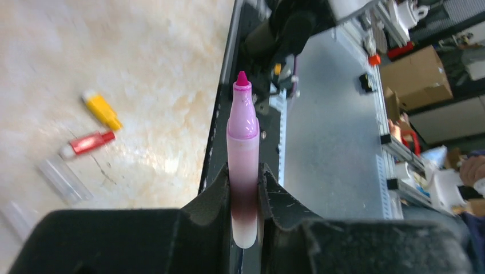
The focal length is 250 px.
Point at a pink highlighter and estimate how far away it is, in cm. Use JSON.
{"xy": [243, 124], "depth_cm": 10.2}
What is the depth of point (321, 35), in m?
0.59
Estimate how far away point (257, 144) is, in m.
0.11
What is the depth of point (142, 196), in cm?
22.9
